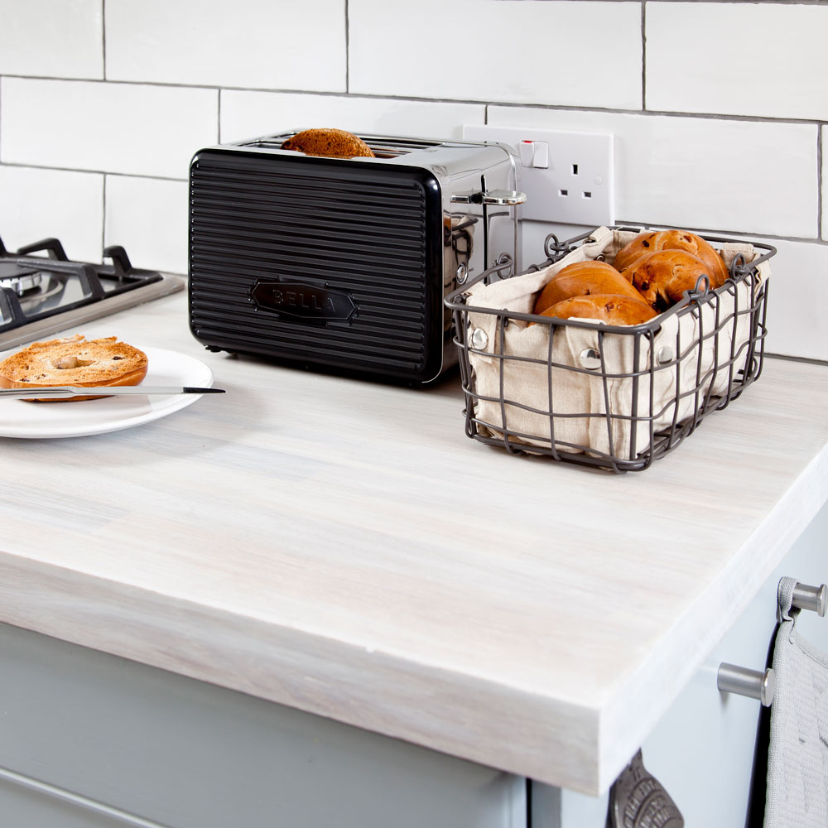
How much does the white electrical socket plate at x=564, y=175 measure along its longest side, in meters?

0.162 meters

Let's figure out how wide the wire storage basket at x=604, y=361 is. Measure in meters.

0.243 meters

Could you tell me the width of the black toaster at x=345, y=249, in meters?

0.300 meters

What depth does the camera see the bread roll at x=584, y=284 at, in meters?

1.294 meters

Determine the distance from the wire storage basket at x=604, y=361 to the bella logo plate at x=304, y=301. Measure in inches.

13.6 inches

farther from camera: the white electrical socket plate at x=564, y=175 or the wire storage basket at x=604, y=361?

the white electrical socket plate

